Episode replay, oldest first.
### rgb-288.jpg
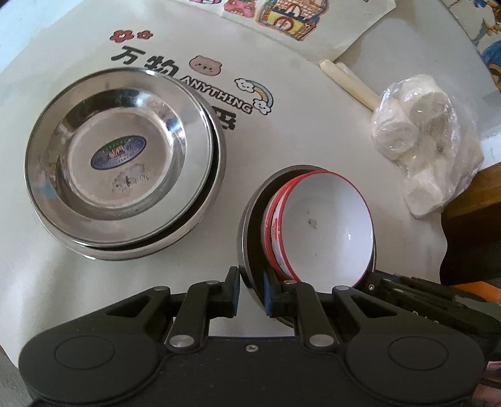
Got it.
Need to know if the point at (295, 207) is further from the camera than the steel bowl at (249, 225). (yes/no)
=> yes
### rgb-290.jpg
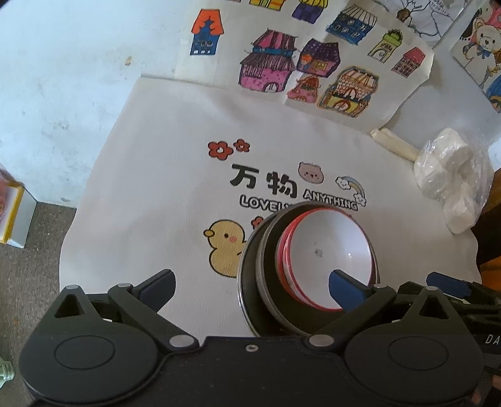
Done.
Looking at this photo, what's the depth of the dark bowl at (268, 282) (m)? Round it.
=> 0.18 metres
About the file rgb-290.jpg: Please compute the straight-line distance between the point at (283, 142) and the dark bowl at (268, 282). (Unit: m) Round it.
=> 0.22 metres
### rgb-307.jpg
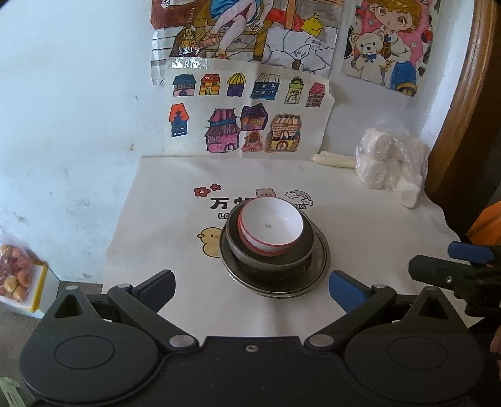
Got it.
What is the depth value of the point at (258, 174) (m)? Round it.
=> 0.53 metres
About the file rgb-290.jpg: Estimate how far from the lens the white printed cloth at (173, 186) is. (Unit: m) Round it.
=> 0.26 metres
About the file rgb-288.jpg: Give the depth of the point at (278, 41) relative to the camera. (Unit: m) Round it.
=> 0.31 metres
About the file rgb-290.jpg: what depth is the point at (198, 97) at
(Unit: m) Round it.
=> 0.33 metres
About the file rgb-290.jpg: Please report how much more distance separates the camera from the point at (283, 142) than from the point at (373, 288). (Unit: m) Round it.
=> 0.24 metres
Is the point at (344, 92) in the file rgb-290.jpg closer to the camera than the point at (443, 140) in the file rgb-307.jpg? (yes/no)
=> yes
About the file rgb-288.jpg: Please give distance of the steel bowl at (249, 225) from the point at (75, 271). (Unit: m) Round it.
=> 0.15 metres
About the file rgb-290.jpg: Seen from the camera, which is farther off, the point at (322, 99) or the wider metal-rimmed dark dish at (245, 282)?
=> the point at (322, 99)
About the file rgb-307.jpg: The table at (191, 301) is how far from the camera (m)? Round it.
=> 0.30 metres
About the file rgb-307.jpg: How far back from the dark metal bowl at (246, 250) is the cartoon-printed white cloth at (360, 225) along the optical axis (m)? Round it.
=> 0.14 metres
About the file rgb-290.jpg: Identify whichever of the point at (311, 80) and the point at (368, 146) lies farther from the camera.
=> the point at (368, 146)
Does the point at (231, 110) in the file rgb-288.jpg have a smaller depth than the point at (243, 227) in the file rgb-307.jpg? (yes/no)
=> yes
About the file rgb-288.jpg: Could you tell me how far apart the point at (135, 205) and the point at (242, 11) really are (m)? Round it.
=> 0.33 metres
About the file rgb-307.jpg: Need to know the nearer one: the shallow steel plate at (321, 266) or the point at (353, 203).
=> the shallow steel plate at (321, 266)
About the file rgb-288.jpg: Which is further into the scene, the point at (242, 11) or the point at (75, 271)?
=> the point at (242, 11)
